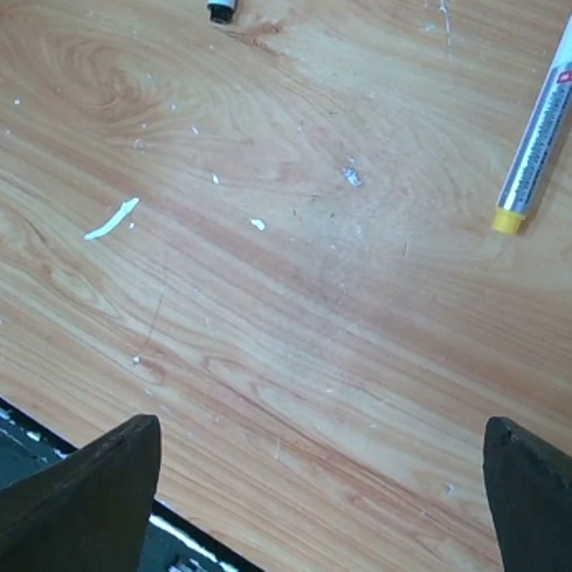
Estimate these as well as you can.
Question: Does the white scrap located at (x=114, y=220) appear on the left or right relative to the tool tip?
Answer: left

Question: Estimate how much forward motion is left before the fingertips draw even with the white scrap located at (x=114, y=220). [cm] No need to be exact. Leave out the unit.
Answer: 14

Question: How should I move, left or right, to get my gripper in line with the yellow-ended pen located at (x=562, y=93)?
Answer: right

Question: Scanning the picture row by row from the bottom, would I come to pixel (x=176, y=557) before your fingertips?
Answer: yes

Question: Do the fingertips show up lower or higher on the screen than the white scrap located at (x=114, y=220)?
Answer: lower

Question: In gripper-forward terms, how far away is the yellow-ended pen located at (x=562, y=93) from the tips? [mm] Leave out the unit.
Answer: 109

